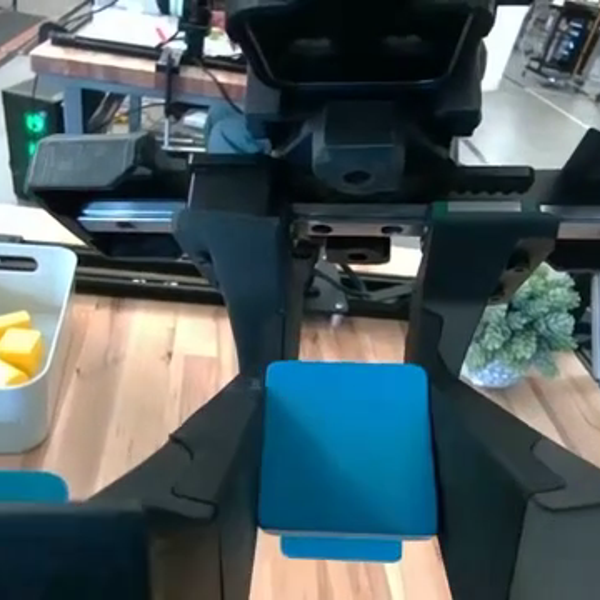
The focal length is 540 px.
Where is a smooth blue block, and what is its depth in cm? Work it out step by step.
Pixel: (349, 480)
Endpoints: (347, 364), (347, 559)
Span in pixels = 559 − 364 = 195 px
Real span ≈ 3.5 cm
Distance = focal length × real span ÷ span in pixels = 540 × 3.5 ÷ 195 = 9.7 cm
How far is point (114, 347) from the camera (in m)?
0.55
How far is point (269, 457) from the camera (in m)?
0.09
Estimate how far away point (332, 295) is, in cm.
64.3
